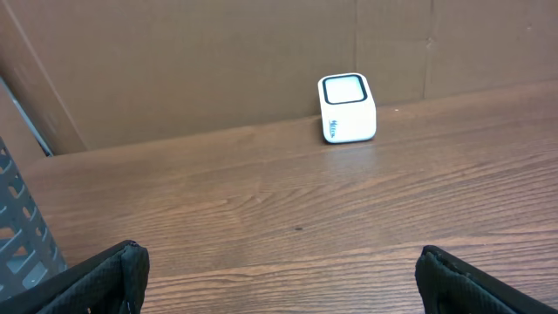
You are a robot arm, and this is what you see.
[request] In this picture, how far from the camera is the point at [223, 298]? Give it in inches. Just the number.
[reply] 10.8
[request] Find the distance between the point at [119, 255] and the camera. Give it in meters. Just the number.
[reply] 0.083
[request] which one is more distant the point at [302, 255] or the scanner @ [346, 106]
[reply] scanner @ [346, 106]
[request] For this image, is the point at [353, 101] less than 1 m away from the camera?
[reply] Yes.
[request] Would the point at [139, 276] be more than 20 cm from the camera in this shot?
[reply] No.
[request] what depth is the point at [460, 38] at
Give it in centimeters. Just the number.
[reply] 55.6
